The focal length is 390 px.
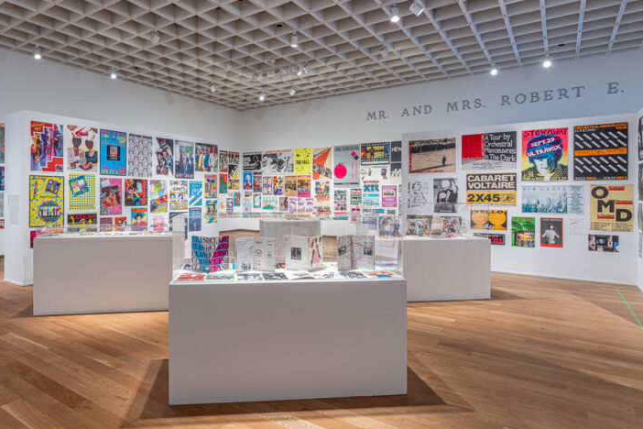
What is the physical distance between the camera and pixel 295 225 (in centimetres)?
745

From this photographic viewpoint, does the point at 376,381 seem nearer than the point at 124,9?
Yes

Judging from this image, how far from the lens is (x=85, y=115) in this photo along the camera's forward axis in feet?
29.2

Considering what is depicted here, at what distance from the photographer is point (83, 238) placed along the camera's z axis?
4374mm

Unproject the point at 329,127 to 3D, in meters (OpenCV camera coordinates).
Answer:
(0.16, -2.69, 12.17)

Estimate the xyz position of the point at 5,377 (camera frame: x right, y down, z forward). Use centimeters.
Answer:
(-239, 123, 273)

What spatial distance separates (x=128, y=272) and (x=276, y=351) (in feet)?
8.93

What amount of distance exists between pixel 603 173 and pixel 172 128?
1007 centimetres

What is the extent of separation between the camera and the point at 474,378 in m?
3.27

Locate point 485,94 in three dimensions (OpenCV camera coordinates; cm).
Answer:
(392, -295, 1016)

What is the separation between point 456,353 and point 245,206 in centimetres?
1115

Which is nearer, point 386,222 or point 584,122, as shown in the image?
point 386,222

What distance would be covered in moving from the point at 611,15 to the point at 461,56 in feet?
8.50

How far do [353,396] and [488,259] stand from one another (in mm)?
3561

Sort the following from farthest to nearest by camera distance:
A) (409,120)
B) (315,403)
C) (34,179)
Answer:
(409,120) → (34,179) → (315,403)

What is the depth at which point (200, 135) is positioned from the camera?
12127mm

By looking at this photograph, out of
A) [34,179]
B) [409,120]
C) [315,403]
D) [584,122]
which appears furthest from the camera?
[409,120]

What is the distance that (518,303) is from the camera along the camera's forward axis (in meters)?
5.58

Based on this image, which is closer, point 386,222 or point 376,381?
point 376,381

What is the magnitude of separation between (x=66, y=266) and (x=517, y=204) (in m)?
7.16

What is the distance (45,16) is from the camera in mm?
6056

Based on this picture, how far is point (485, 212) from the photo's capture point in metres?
7.73

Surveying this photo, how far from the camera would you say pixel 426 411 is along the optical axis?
8.89ft
